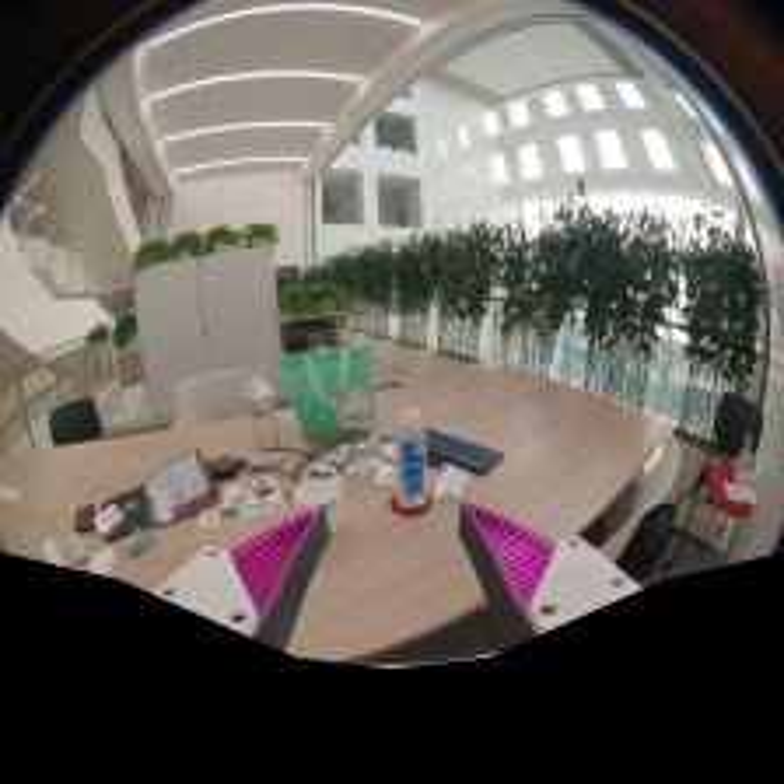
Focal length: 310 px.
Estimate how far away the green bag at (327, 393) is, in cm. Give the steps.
True span ≈ 23.8 cm
Endpoints: (293, 398), (372, 387)
Apparent span = √((372 - 293)² + (398 - 387)²) = 80 px
Distance = focal length × true span / apparent span = 310 × 23.8 / 80 = 92.2 cm
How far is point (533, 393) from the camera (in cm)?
123.4
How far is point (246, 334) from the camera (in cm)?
268.1
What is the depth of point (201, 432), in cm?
94.6
